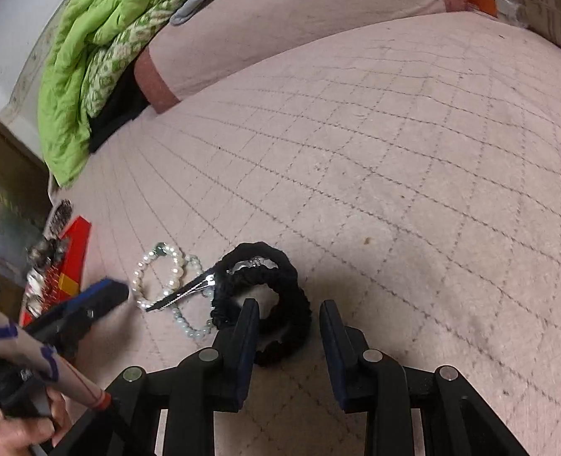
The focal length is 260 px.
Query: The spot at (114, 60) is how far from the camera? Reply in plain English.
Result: Looks like 41.9 cm.
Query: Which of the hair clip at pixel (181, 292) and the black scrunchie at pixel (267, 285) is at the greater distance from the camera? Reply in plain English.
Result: The hair clip is further.
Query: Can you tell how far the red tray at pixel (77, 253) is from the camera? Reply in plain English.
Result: Roughly 29.4 cm from the viewpoint.
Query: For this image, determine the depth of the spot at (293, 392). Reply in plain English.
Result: 11.4 cm or so.
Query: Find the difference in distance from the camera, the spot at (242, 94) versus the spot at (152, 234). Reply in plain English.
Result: The spot at (242, 94) sits 8.9 cm further back.
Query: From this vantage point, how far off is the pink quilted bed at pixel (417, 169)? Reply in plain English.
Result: About 15.4 cm.
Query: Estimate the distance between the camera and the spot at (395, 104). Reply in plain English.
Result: Its depth is about 19.5 cm.
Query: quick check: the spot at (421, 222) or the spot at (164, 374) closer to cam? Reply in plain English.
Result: The spot at (164, 374) is closer to the camera.
